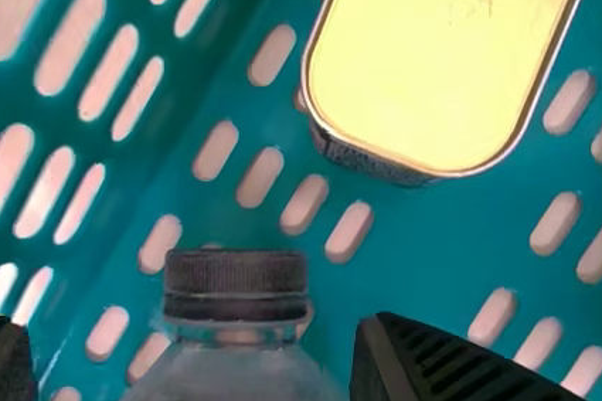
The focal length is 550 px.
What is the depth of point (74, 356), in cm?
19.8
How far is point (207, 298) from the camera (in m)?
0.136
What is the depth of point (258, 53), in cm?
18.4
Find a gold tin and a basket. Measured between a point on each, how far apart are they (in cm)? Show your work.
Gold tin: pixel (435, 43), depth ≈ 13.4 cm
Basket: pixel (10, 126), depth ≈ 11.7 cm
Difference across the image ≈ 10.0 cm
Depth difference = 13.4 − 11.7 = 1.7 cm
Straight-line distance = √(difference across the image² + depth difference²) = √(10.0² + 1.7²) = 10.1 cm
